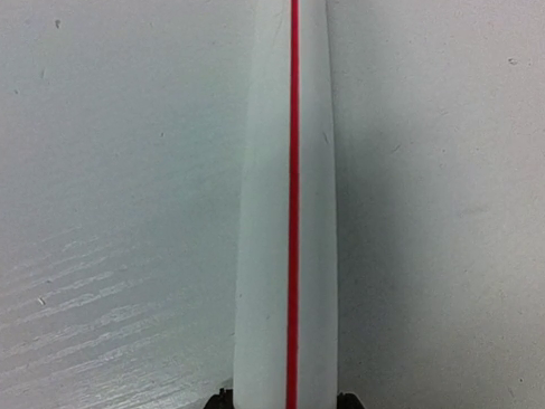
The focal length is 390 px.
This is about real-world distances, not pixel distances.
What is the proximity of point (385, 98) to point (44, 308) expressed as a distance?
12.6 cm

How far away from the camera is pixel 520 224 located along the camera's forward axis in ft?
0.377

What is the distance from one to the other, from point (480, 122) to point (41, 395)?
16.9 cm

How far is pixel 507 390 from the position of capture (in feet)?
0.315

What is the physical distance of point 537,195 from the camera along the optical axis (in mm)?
119

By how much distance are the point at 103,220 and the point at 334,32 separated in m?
0.103

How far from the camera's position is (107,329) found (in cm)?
9.3

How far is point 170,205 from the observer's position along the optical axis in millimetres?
106

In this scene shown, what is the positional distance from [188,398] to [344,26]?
135mm

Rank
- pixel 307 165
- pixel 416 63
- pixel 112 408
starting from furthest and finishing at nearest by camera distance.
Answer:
pixel 416 63 > pixel 307 165 > pixel 112 408

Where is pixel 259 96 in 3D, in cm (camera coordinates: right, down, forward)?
(-0.4, -3.4, 11.9)

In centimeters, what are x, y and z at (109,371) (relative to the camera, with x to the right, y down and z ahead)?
(-4.4, 4.4, 9.0)

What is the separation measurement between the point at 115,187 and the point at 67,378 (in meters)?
0.056

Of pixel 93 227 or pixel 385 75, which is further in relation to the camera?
pixel 385 75

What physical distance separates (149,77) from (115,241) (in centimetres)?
5.5

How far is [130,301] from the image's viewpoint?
0.317 feet

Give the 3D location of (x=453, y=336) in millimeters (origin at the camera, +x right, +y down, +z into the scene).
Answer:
(54, 39, 101)

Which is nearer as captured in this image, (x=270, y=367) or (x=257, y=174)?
(x=270, y=367)

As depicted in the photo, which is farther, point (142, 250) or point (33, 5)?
point (33, 5)

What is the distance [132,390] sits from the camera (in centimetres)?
8.9

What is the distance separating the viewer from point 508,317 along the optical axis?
0.340 ft

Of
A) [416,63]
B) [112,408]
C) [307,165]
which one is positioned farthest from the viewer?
[416,63]

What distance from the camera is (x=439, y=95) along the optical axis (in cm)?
12.8
